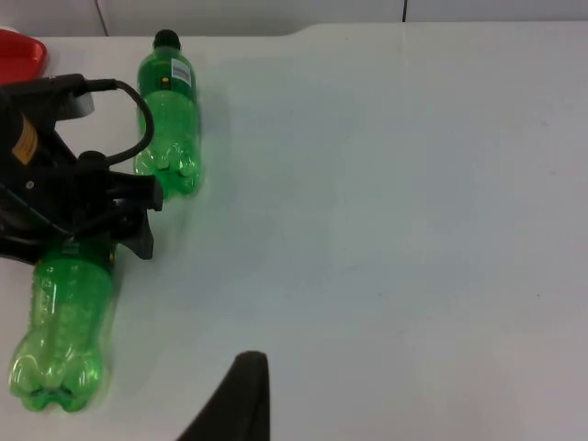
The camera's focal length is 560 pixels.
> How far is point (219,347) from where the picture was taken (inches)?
About 17.4 inches
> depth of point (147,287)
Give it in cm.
About 48.2 centimetres
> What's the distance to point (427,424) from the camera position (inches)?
About 15.6 inches
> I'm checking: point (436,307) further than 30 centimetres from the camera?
Yep
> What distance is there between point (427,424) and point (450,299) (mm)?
About 110 millimetres
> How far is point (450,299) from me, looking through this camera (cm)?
About 46.4 centimetres
